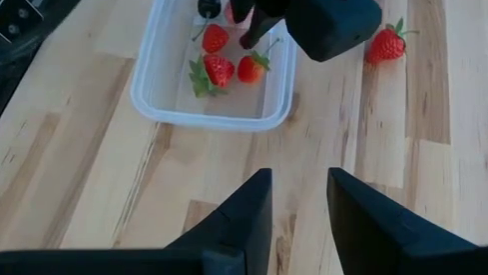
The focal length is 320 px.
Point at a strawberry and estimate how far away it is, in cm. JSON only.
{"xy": [213, 68], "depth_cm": 29.2}
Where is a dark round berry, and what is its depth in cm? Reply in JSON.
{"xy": [209, 5], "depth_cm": 32.2}
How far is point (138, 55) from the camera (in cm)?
31.0
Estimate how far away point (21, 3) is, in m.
0.279
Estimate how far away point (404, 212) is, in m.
0.072
